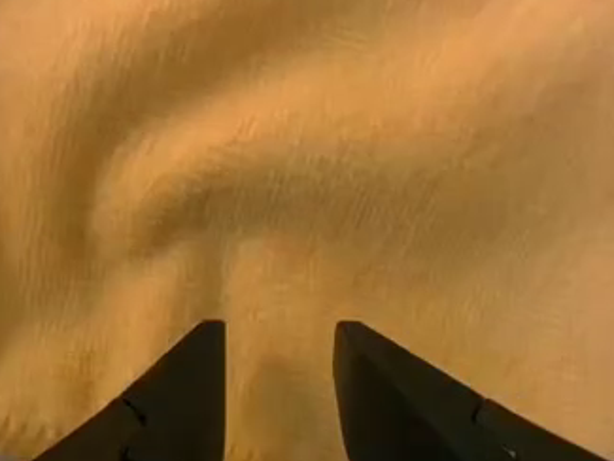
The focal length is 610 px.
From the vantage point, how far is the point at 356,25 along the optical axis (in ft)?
0.404

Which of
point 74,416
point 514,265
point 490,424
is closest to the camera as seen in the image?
point 490,424

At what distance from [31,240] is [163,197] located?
2.7 centimetres

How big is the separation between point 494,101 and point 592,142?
2.3cm

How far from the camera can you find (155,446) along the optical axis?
0.061m

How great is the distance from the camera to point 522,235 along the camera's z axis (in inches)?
5.03

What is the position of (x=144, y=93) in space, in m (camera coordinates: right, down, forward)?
(-0.031, -0.026, 0.113)

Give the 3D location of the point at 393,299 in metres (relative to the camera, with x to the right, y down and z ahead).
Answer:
(0.017, 0.014, 0.122)

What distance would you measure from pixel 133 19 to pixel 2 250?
0.049 meters

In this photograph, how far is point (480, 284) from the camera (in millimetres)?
126

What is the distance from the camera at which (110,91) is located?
11.1 cm

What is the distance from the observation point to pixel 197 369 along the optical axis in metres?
0.082

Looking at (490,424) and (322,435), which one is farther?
(322,435)

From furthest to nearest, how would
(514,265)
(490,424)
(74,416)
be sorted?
(514,265), (74,416), (490,424)

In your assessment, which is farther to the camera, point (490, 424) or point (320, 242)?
point (320, 242)

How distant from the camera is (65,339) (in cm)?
11.0

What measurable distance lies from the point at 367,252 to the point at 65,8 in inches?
2.92

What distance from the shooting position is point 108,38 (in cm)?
10.9

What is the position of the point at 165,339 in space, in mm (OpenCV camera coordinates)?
(-26, 20, 111)

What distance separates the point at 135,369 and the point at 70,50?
0.199 feet

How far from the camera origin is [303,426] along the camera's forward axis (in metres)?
0.118

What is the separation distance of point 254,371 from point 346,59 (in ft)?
0.207
